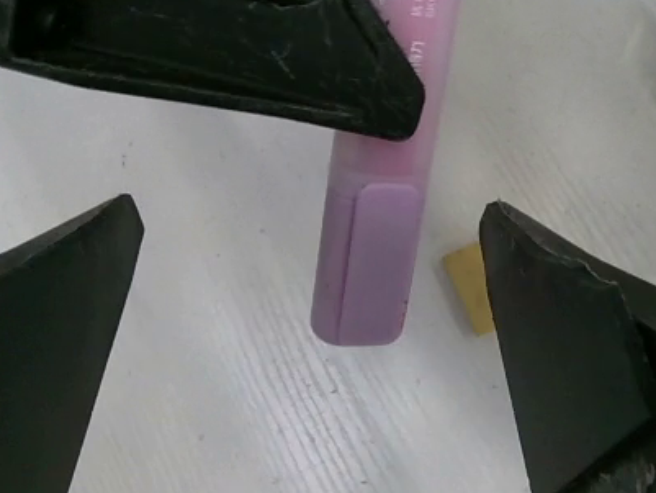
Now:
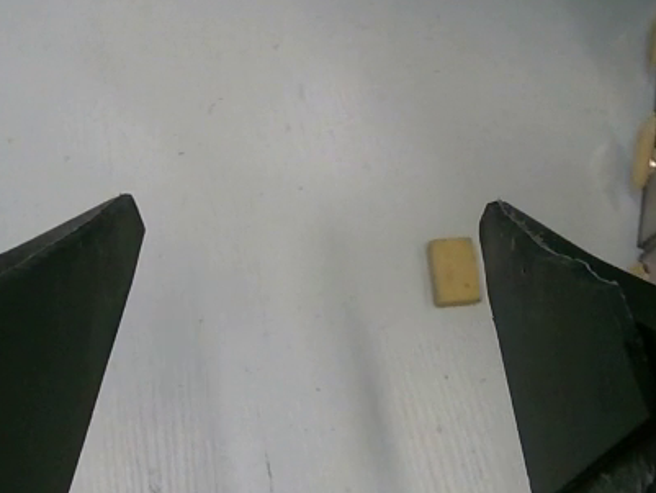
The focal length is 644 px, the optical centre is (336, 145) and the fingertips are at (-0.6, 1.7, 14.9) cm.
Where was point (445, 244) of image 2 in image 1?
[463, 258]
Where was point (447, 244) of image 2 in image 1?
[465, 257]
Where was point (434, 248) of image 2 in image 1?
[452, 265]
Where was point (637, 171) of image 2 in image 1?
out of view
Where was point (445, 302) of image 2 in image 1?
[479, 331]
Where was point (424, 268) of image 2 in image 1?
[446, 291]
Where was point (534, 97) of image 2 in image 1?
out of view
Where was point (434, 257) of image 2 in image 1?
[455, 278]
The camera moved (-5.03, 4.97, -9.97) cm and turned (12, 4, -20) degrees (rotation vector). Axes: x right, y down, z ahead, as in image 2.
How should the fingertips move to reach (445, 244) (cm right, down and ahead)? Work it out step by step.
In image 1: (463, 258)
Lens distortion: small
With the camera's turn undone = (463, 258) rotated by (-12, -4, 20) degrees = (352, 432)
Parallax in y = 432 - 244 = 188 px
Pixels from centre = 432 - 145 = 287 px
Depth = (focal length * move down - pixels from centre * move ahead) / parallax = (644 * 4.97 - 287 * (-9.97)) / 188 = (3200.68 - (-2861.39)) / 188 = 6062.07 / 188 = 32.2 cm
Right of the camera = (x - centre x) * depth / focal length = (445 - 336) * 32.2 / 644 = 5.5 cm
Down from the camera = (y - centre y) * depth / focal length = (244 - 145) * 32.2 / 644 = 5.0 cm
From the fingertips = (right, down, depth) - fingertips = (5.5, 5.0, 32.2) - (-0.6, 1.7, 14.9) = (6.1, 3.3, 17.3) cm
If I closed now, would that point be between the fingertips? no
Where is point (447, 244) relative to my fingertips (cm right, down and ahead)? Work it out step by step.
In image 1: (465, 257)
Lens distortion: small
With the camera's turn undone = (465, 257) rotated by (-12, -4, 20) degrees = (354, 432)
Parallax in y = 432 - 244 = 188 px
Pixels from centre = 432 - 145 = 287 px
Depth = (focal length * move down - pixels from centre * move ahead) / parallax = (644 * 4.97 - 287 * (-9.97)) / 188 = (3200.68 - (-2861.39)) / 188 = 6062.07 / 188 = 32.2 cm
Right of the camera = (x - centre x) * depth / focal length = (447 - 336) * 32.2 / 644 = 5.6 cm
Down from the camera = (y - centre y) * depth / focal length = (244 - 145) * 32.2 / 644 = 5.0 cm
From the fingertips = (right, down, depth) - fingertips = (5.6, 5.0, 32.2) - (-0.6, 1.7, 14.9) = (6.2, 3.3, 17.3) cm
If I closed now, would that point be between the fingertips? no
